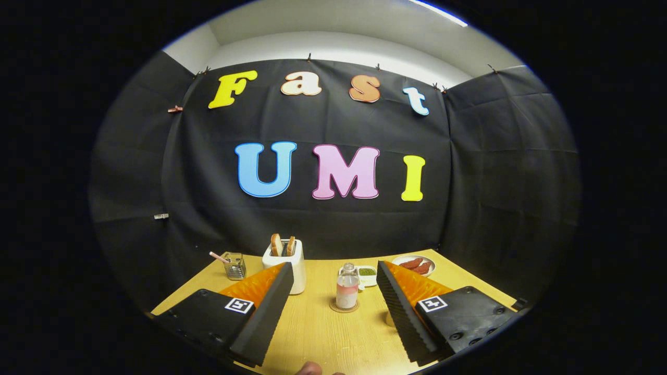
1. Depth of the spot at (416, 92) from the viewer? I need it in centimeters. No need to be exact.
approx. 101 cm
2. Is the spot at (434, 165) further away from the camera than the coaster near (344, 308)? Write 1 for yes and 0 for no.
1
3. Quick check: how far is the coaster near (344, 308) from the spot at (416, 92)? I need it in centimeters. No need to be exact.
approx. 155 cm
